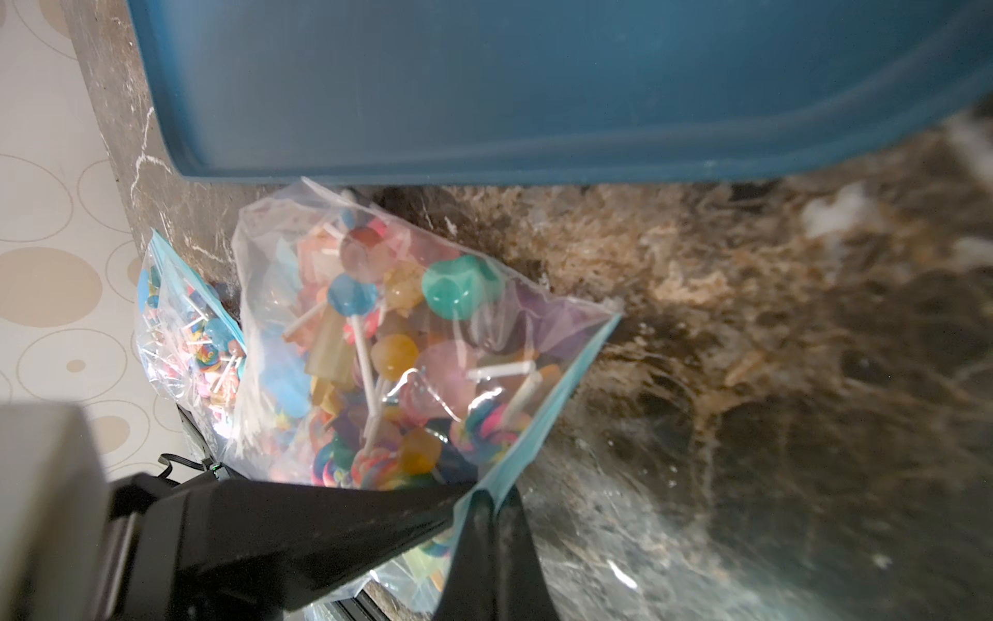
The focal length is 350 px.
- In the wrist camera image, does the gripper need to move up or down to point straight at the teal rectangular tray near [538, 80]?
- up
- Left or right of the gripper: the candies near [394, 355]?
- left
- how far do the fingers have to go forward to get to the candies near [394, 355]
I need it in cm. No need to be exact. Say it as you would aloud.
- three centimetres
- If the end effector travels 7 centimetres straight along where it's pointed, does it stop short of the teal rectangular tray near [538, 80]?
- no
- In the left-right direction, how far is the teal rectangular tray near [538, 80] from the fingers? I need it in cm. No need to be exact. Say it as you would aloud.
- right one centimetre
